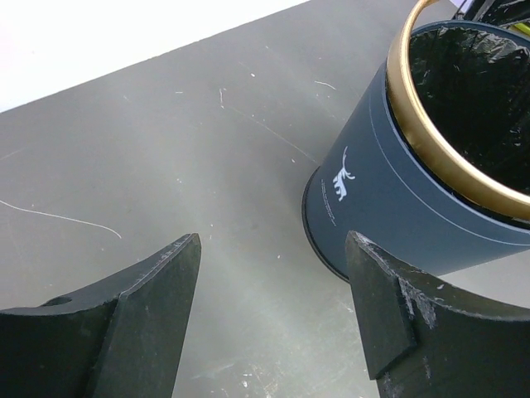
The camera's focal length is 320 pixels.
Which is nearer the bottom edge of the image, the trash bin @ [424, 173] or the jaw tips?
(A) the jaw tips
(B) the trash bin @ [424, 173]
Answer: (A)
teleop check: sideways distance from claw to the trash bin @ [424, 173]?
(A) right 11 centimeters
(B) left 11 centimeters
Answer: (A)
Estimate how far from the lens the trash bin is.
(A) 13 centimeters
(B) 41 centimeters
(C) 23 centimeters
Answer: (C)
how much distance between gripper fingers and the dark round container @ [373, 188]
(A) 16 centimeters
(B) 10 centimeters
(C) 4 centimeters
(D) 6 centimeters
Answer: (A)
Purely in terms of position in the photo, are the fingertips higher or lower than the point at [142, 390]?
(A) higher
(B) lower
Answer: (A)
